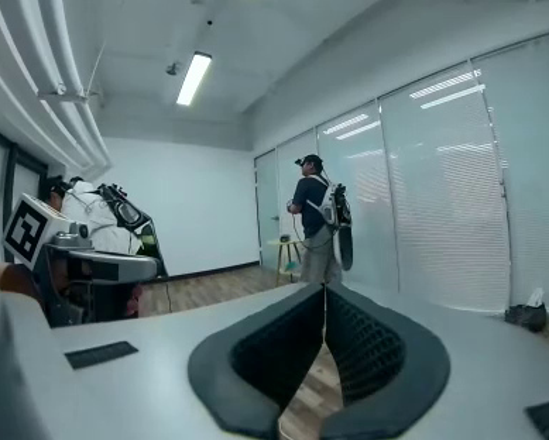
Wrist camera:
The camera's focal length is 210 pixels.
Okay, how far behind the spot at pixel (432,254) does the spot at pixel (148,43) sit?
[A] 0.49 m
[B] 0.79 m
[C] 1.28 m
[A]
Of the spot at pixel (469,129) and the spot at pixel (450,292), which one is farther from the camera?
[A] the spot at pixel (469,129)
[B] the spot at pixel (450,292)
[B]
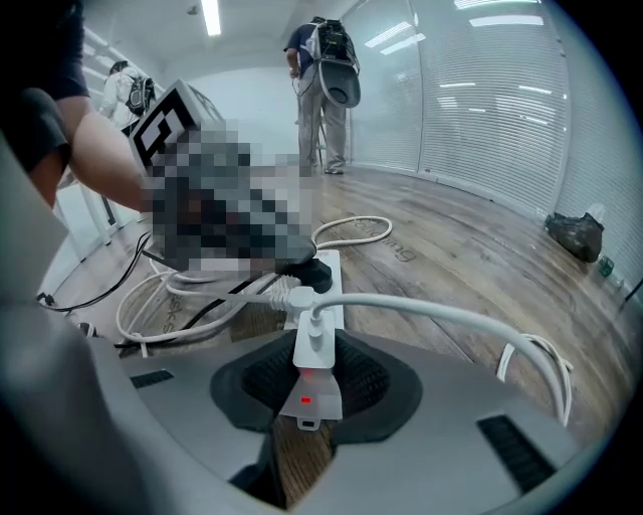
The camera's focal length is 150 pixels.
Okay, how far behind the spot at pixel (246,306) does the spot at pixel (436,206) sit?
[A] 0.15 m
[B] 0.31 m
[B]
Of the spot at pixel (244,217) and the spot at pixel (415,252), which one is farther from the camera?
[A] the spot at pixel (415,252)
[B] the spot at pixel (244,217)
[A]
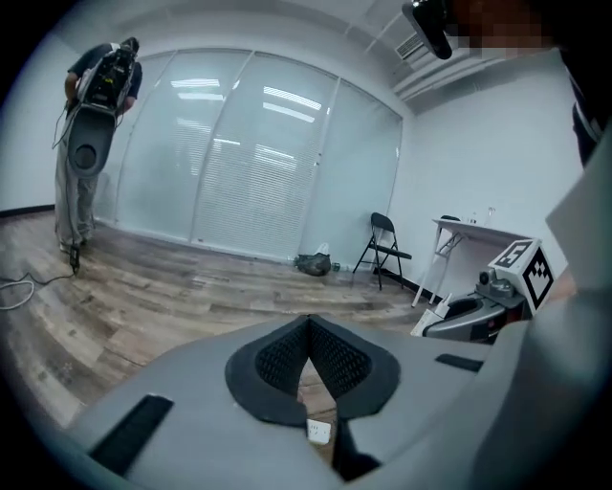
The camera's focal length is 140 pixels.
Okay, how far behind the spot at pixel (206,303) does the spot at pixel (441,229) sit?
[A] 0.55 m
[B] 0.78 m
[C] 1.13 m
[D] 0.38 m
[D]
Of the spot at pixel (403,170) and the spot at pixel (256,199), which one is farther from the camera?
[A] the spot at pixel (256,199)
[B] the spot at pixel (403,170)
[B]
